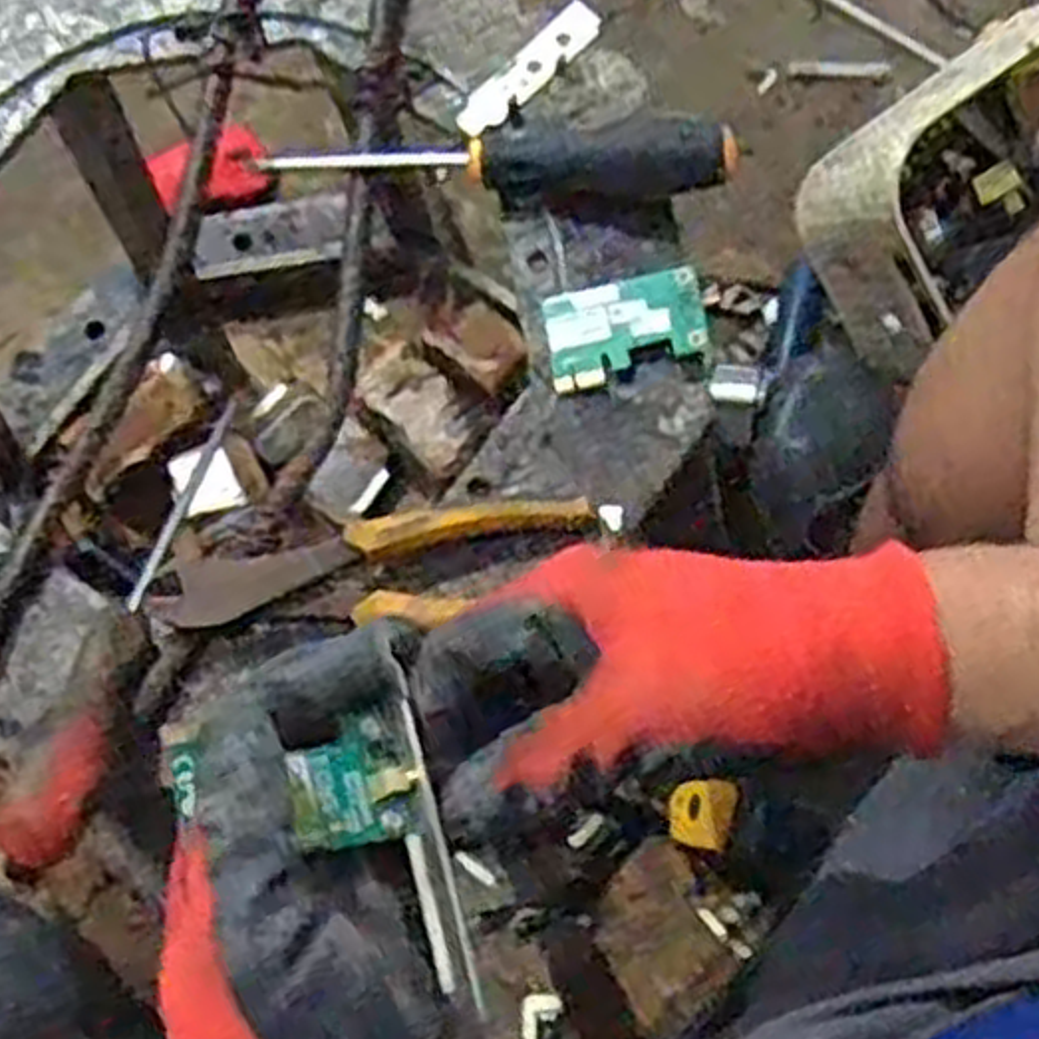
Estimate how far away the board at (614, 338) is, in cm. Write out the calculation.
Edge pixels: (548, 350), (706, 313)
True span ≈ 6.7 cm
Span in pixels = √((706 - 548)² + (350 - 313)²) = 162 px
Focal length ≈ 1340 px
Depth = focal length · true span / span in pixels = 1340 · 6.7 / 162 = 55.4 cm
